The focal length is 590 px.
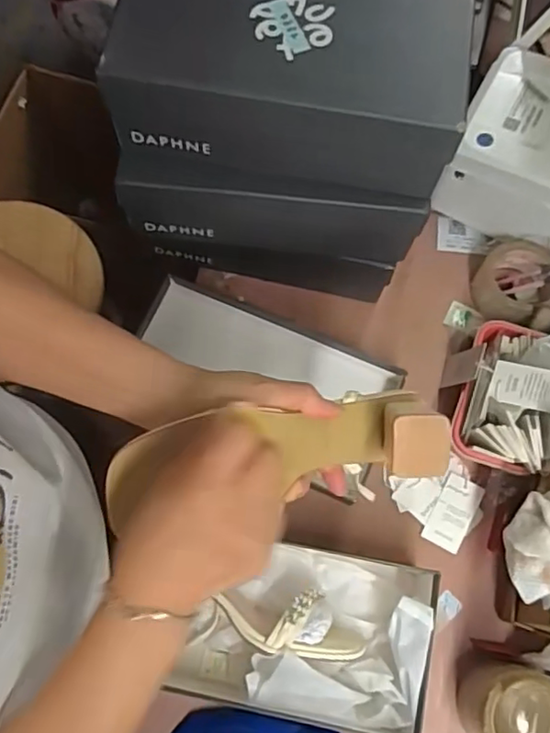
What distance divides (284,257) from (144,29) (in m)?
0.256

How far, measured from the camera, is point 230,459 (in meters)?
0.315

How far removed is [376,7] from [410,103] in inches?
3.91

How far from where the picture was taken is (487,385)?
619 millimetres

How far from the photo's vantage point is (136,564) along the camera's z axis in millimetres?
312

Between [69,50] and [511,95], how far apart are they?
141.7cm

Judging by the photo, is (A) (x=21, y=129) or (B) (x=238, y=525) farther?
(A) (x=21, y=129)

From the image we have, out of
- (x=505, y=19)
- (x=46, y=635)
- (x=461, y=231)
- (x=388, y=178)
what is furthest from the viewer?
(x=505, y=19)

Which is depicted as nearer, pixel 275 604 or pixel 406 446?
pixel 406 446

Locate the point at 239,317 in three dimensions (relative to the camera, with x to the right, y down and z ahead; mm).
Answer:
(-42, -57, 703)

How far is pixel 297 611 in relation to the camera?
1.747ft

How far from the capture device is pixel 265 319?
697 millimetres

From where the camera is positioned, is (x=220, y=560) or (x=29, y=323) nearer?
(x=220, y=560)

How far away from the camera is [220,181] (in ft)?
1.842

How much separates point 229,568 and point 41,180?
125.6cm

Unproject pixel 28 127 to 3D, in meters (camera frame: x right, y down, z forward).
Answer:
(-0.512, -0.493, 1.249)

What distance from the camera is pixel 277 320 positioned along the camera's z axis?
2.281 feet

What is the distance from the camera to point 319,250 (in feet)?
2.083

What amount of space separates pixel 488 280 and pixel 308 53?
0.366 m

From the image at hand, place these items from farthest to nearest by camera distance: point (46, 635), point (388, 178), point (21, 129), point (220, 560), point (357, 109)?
1. point (21, 129)
2. point (388, 178)
3. point (357, 109)
4. point (46, 635)
5. point (220, 560)

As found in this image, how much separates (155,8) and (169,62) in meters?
0.059

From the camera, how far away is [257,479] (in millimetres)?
319

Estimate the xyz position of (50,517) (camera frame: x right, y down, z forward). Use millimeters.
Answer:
(-151, 102, 390)
